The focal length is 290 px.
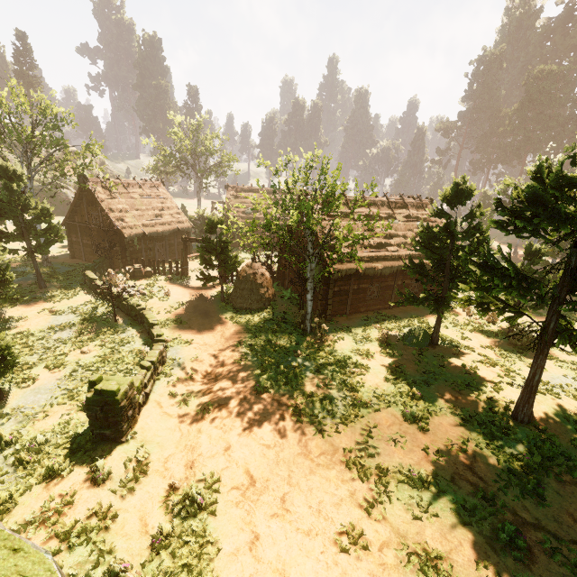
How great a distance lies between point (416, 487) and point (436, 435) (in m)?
2.50

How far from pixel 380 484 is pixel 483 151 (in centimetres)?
7725

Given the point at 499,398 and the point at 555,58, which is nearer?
the point at 499,398

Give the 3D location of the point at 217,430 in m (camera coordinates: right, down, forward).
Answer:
(-2.60, 5.23, 10.62)

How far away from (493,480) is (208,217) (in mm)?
18489

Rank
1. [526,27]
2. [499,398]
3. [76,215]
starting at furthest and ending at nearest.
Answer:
[526,27], [76,215], [499,398]

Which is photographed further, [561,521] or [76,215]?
[76,215]

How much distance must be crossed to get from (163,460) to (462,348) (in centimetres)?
1530

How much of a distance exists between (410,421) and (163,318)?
49.9ft

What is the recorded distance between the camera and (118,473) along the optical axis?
8.78 meters

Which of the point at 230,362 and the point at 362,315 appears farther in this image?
the point at 362,315

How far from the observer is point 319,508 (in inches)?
318

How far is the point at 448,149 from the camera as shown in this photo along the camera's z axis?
6975cm

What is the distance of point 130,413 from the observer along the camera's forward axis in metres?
9.91

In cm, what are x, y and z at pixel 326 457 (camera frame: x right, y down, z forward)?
(129, 568, 969)

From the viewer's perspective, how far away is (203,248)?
65.3 ft

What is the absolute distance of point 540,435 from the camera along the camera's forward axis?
10.1 m

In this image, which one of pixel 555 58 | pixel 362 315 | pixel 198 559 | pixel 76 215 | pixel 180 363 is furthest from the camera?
pixel 555 58

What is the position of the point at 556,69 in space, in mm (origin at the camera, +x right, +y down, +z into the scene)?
(47850, -39004, 51469)

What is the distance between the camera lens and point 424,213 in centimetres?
2389

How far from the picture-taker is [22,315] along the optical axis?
695 inches

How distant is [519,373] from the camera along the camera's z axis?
533 inches

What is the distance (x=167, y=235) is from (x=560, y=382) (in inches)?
1245
